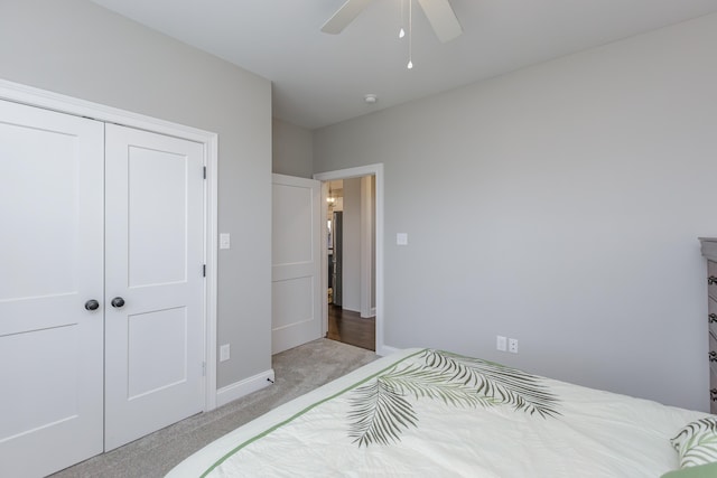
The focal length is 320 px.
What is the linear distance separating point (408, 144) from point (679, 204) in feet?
6.74

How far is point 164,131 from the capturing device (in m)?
2.13

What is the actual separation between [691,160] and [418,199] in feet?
6.15

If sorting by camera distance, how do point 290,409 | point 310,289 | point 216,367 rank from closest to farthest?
point 290,409, point 216,367, point 310,289

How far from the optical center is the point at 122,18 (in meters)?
1.95

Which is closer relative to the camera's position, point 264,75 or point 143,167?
point 143,167

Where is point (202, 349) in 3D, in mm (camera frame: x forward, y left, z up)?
(2342, 1136, -806)

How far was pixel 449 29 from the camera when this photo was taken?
164 centimetres

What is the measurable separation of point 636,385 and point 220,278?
9.78 ft

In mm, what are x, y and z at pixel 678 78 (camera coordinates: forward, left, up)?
(2014, -1999, 1001)

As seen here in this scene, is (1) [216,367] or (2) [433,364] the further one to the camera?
(1) [216,367]

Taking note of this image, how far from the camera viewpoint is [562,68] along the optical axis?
7.81ft

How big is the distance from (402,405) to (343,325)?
345 cm

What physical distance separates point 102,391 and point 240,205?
1.45m

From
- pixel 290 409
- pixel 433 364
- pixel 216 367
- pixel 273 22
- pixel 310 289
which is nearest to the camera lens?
pixel 290 409

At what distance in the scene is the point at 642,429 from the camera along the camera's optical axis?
103 cm

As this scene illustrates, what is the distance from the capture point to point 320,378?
286cm

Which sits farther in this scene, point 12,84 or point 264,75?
point 264,75

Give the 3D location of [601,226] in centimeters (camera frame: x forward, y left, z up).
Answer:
(225, -170, 9)

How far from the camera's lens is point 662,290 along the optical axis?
2061 millimetres

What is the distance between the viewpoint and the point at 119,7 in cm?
188

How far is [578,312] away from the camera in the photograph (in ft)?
7.66

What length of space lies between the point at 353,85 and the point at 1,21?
2.13 meters
